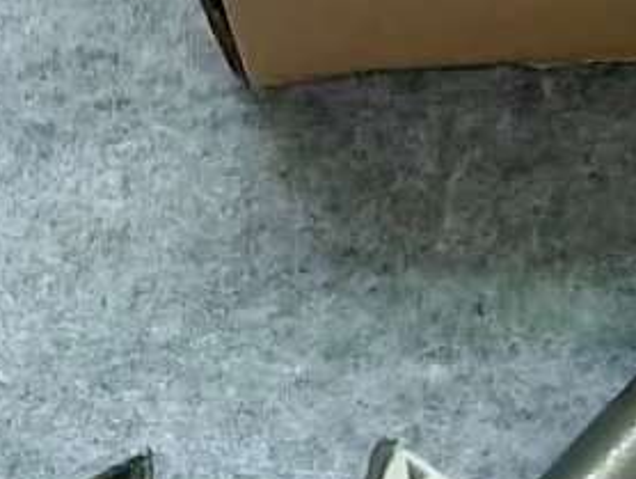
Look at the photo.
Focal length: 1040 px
**Question:** Estimate how far from the lens the spot at pixel 264,429 is. Measure in millimeters. Spell it out.
**Answer:** One hundred fifty-six millimetres

**Question:** Find the distance between the spot at pixel 520,10 and the spot at pixel 520,79. Measure in millimeters. Spell it out.
**Answer:** Nineteen millimetres

**Question:** Camera-to-spot at pixel 26,292 range? Measure in millimeters. Spell it out.
**Answer:** One hundred sixty-five millimetres

**Question:** depth of the spot at pixel 509,24
Measure in millimeters. Spell it out.
**Answer:** One hundred fifty-eight millimetres

**Question:** Measure the spot at pixel 243,92 to the spot at pixel 26,292, straight line. Measure in millimeters. Spell it out.
**Answer:** Forty-nine millimetres

**Question:** Where along the depth axis is the spot at pixel 520,79, counting from the camera? Measure in millimeters. Spell it out.
**Answer:** One hundred seventy-one millimetres

**Question:** the depth at the spot at pixel 458,63? Measure in millimeters. Spell it out.
**Answer:** One hundred sixty-eight millimetres

